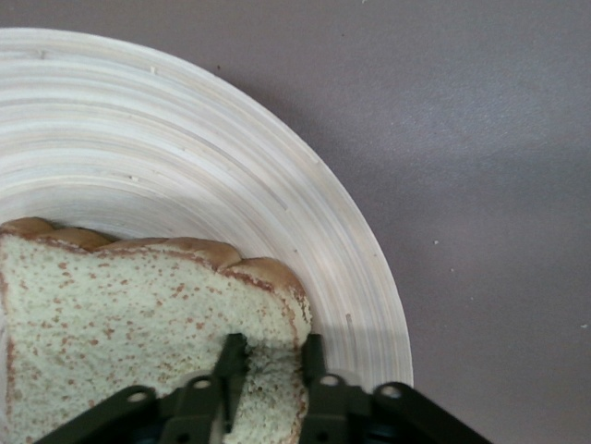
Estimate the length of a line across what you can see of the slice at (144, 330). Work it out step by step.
Real span ~ 13.1 cm
Opposite edges: (6, 330), (310, 330)
Span in pixels = 310 - 6 = 304 px
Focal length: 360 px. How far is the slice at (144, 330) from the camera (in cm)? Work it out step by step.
Depth = focal length * real span / span in pixels = 360 * 13.1 / 304 = 15.5 cm
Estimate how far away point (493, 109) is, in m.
0.17
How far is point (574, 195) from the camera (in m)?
0.18
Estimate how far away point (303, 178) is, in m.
0.14
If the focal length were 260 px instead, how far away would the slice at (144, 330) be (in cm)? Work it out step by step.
Depth = focal length * real span / span in pixels = 260 * 13.1 / 304 = 11.2 cm
